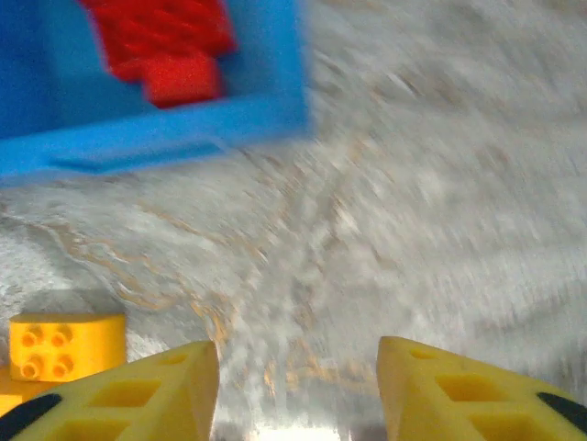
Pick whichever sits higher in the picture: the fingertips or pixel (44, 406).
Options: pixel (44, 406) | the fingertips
the fingertips
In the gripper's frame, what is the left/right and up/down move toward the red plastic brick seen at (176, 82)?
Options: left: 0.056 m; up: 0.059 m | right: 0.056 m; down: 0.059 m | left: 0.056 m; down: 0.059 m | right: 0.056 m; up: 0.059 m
left: 0.056 m; up: 0.059 m
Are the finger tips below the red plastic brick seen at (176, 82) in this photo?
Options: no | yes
yes
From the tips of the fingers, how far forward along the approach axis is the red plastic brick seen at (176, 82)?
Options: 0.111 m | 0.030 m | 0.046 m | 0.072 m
0.111 m
